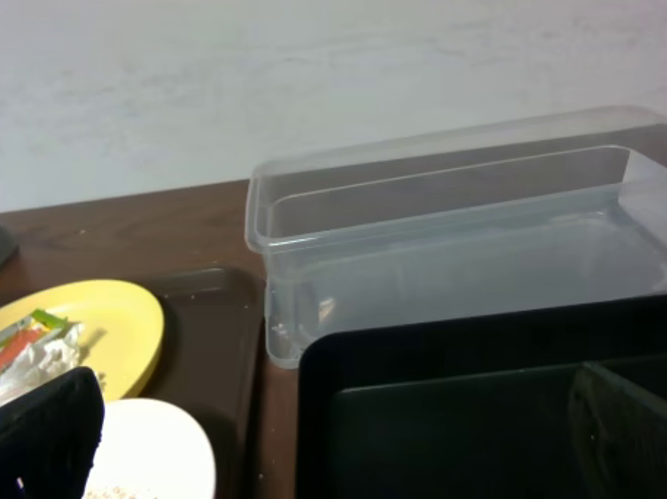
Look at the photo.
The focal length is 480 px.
- Should a planner that only sees the right half of the picture be able to grasp the brown tray seen at (210,296)?
= no
- Cutting the print down the middle and keeping only the right piece, would you still have most of the brown tray seen at (210,296)?
= no
